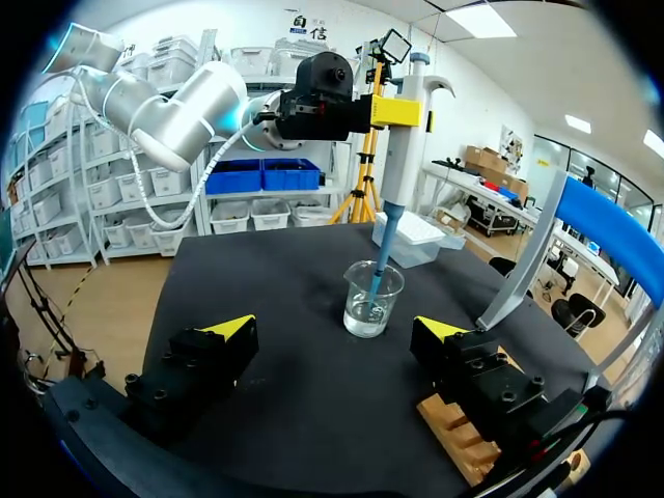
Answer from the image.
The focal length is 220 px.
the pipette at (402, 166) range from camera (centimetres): 17.5
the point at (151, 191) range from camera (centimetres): 127.0
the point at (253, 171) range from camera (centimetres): 136.1
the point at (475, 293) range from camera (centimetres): 35.3
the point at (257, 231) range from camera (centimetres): 48.1
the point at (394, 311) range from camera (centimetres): 30.8
